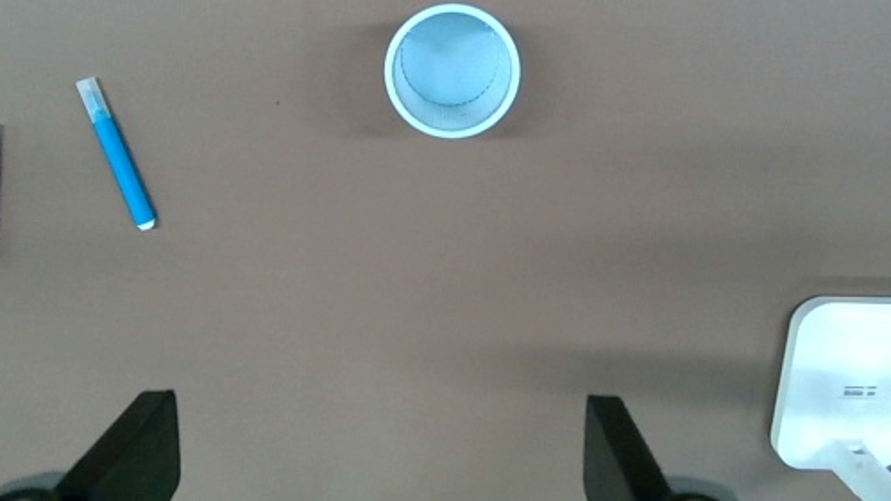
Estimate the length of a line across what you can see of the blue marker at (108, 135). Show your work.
Actual span ≈ 13.3 cm
Edges: (85, 79), (148, 228)
Apparent span = sqrt((148 - 85)^2 + (228 - 79)^2) = 162 px
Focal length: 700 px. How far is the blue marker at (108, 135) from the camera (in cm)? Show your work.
Distance from the camera = focal length * actual span / apparent span = 700 * 13.3 / 162 = 57.5 cm
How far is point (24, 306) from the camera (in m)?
0.609
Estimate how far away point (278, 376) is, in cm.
62.6
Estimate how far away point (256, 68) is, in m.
0.557
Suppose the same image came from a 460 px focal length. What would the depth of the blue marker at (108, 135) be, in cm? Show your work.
Distance from the camera = focal length * actual span / apparent span = 460 * 13.3 / 162 = 37.8 cm
